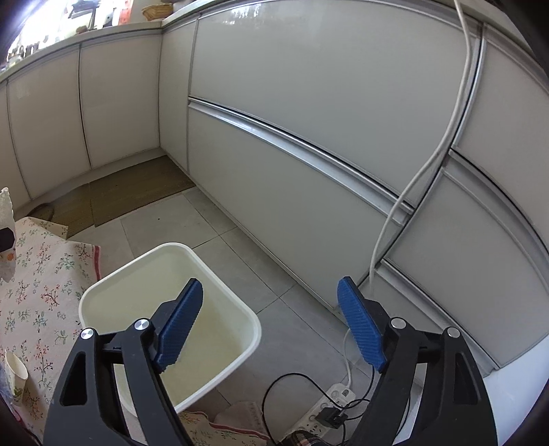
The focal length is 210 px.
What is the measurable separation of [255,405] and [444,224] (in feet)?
1.627

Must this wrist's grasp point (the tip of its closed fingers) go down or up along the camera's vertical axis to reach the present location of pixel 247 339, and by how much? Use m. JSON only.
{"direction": "down", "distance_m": 0.139}

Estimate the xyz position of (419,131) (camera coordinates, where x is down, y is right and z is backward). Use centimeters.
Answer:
(-12.7, 19.9, -20.8)

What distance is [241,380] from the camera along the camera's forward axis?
15.46 inches

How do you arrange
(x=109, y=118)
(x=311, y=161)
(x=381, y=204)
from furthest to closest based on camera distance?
(x=109, y=118) → (x=311, y=161) → (x=381, y=204)

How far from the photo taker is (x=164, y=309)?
0.261 feet

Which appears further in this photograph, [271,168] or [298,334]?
[298,334]

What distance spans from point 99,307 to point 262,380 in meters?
0.379

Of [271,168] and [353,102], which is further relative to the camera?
[271,168]

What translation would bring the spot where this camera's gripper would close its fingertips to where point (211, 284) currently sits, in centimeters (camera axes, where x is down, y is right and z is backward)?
(5.1, -8.9, -17.4)

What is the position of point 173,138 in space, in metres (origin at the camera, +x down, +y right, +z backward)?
(-0.385, -0.421, -0.800)

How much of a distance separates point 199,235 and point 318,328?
0.484 metres

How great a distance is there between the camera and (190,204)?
0.808 m

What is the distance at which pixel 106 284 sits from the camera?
0.247 meters

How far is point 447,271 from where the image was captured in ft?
0.784

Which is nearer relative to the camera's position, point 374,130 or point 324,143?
point 374,130

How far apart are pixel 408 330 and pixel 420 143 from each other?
0.857 feet

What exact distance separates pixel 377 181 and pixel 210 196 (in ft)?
1.975

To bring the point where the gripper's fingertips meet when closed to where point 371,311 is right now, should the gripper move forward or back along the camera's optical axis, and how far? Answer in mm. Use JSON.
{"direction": "back", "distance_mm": 48}

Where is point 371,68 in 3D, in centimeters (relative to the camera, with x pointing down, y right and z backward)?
(-22.7, 14.4, -21.2)

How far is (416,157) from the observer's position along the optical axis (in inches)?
8.97

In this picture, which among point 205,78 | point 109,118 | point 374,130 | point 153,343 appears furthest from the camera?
point 109,118

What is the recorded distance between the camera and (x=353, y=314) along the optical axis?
0.090 meters

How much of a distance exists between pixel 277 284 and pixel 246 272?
3.92 inches

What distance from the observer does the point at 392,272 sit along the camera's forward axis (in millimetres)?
324

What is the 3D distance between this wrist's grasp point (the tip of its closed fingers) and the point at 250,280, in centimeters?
49.9

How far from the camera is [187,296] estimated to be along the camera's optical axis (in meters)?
0.091
